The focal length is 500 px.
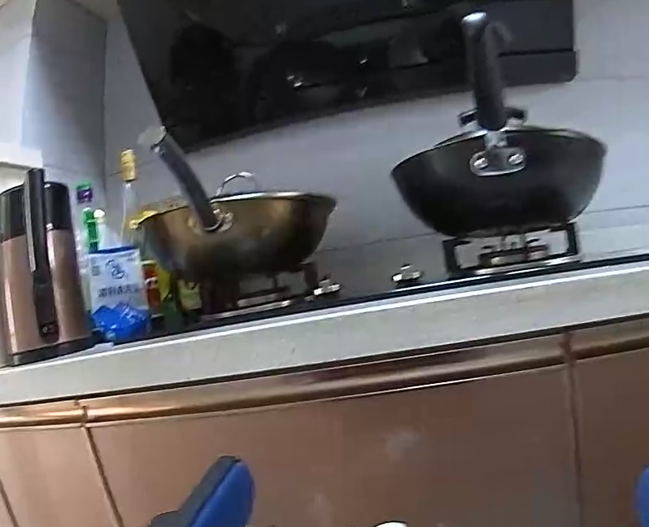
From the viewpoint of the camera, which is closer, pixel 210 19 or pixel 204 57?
pixel 210 19

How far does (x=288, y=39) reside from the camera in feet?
3.042

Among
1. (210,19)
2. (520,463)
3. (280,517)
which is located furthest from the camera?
(210,19)

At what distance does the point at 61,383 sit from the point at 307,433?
0.329 m

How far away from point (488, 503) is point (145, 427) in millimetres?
388

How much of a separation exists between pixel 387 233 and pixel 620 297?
25.83 inches

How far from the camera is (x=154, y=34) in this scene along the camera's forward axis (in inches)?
36.17

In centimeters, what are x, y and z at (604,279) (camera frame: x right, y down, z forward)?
(25.2, 1.0, 40.5)

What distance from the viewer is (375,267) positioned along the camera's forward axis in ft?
3.421

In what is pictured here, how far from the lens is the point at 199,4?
788 millimetres

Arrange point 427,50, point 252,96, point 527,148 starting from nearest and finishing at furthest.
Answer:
point 527,148, point 427,50, point 252,96

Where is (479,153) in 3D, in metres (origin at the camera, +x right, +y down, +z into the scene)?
(0.178, -0.133, 0.565)

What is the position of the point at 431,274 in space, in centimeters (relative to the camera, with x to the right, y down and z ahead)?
(21.9, 2.2, 101.3)

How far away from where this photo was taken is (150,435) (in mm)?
531

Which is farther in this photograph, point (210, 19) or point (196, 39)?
point (196, 39)

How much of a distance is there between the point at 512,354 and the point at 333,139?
0.735 metres

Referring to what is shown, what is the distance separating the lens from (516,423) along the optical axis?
43.7 centimetres

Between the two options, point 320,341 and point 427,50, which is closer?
point 320,341

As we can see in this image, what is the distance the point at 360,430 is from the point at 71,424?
380 mm

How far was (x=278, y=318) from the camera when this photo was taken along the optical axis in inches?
21.40

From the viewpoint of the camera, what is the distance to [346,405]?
473 mm

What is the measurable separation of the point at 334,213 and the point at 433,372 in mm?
650

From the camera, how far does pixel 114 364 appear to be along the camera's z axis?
1.752 feet
